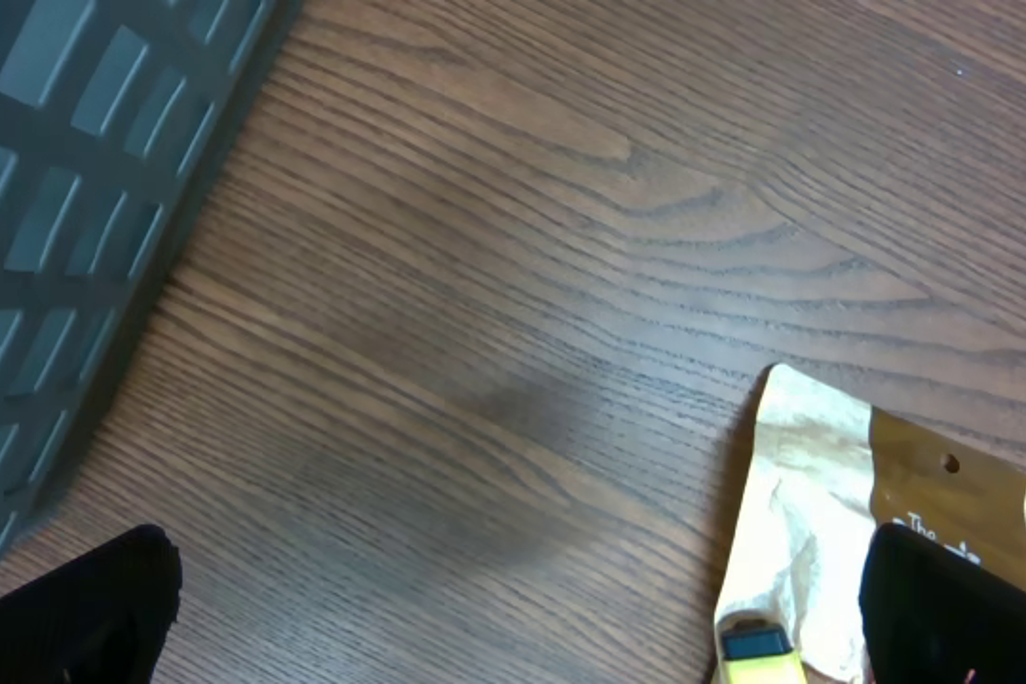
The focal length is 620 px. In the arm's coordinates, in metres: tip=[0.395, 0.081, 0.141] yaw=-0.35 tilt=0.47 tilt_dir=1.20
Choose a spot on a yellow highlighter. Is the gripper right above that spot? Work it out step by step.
Yellow highlighter: pixel (774, 656)
Going straight down, the gripper lands at: (502, 436)
Gap right in the picture: about 0.093 m
Gap up in the picture: about -0.070 m
Picture right, in the arm's axes = (cos(yaw), sin(yaw)) = (cos(-0.35), sin(-0.35)) = (0.939, -0.343)
Picture up, in the arm's axes = (-sin(yaw), cos(yaw)) = (0.343, 0.939)
Move = gap right * picture right + gap up * picture up = 0.093 * (0.939, -0.343) + (-0.070) * (0.343, 0.939) = (0.063, -0.098) m
New position = tip + move = (0.395, 0.081) + (0.063, -0.098) = (0.458, -0.017) m
Distance to move = sqrt(0.063^2 + (-0.098)^2) = 0.117 m
Lined up (within 0.02 m)? 0.117 >= 0.02, so no
